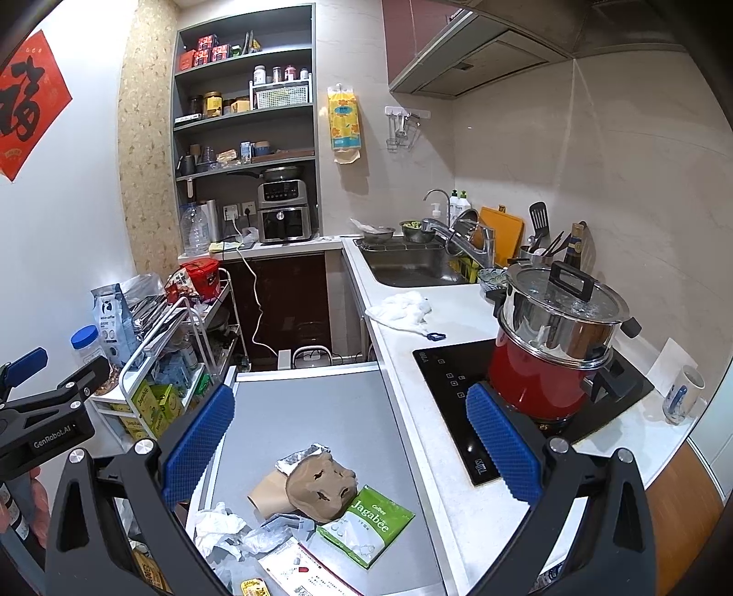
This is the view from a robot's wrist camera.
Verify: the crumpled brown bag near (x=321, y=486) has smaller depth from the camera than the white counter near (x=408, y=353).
Yes.
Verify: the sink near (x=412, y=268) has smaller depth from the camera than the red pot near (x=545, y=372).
No.
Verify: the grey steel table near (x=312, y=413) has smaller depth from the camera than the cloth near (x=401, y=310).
Yes.
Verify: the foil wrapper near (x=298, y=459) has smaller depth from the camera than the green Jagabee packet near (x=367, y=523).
No.
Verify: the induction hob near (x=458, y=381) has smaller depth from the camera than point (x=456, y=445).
No.
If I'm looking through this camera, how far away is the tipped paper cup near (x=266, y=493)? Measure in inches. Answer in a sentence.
From the lens, the tipped paper cup near (x=266, y=493) is about 13.7 in away.
